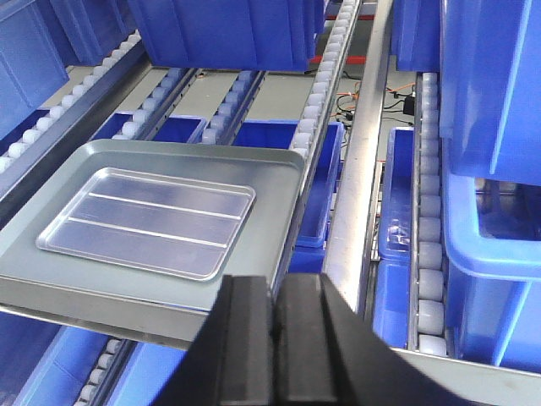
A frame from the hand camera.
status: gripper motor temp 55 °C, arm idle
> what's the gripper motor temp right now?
The gripper motor is at 55 °C.
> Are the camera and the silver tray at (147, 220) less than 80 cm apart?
Yes.
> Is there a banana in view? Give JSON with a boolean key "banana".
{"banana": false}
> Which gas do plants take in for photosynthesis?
Carbon dioxide
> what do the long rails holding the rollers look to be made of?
Metal
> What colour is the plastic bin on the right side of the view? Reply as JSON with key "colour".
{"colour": "blue"}
